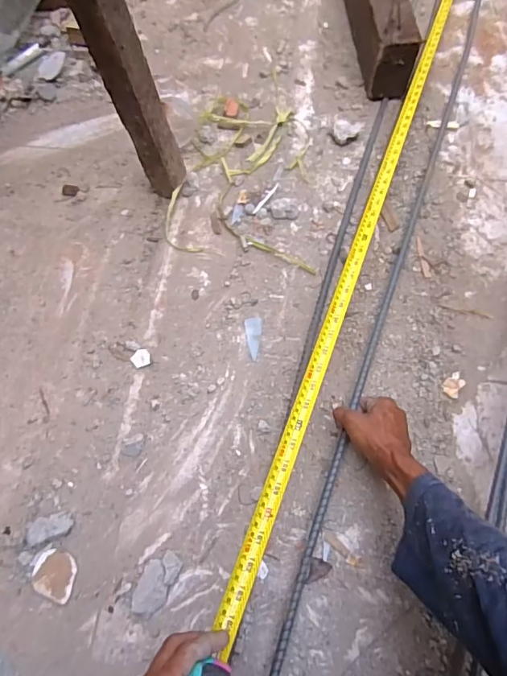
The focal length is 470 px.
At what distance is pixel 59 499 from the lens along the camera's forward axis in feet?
2.021

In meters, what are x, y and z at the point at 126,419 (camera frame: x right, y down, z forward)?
(-0.180, 0.116, 0.664)

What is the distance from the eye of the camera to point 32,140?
918 mm

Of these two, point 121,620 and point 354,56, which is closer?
point 121,620

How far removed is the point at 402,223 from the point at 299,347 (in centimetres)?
29.9

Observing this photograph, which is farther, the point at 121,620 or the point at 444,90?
the point at 444,90

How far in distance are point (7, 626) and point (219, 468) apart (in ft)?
1.003

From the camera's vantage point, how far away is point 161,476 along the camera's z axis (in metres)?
0.630

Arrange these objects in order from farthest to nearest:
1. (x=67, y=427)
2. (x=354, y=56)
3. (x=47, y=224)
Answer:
1. (x=354, y=56)
2. (x=47, y=224)
3. (x=67, y=427)

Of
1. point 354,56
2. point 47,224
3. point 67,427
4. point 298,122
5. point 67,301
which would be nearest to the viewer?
point 67,427

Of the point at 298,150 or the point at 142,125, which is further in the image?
the point at 298,150

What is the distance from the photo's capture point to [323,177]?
873 mm

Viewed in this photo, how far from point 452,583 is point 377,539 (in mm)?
180

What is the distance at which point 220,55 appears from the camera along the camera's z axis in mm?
1043

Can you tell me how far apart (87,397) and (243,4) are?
40.32 inches

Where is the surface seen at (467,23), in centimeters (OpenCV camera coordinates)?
(48.7, -71.4, 106.5)

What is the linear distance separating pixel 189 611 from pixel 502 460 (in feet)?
1.378

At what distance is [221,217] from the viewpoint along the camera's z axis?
0.822 meters

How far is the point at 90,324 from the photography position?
732 mm

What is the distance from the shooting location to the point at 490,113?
0.947 metres

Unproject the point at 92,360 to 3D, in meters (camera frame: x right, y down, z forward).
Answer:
(-0.244, 0.035, 0.708)

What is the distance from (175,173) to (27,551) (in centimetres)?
61.3

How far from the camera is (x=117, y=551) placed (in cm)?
59.0
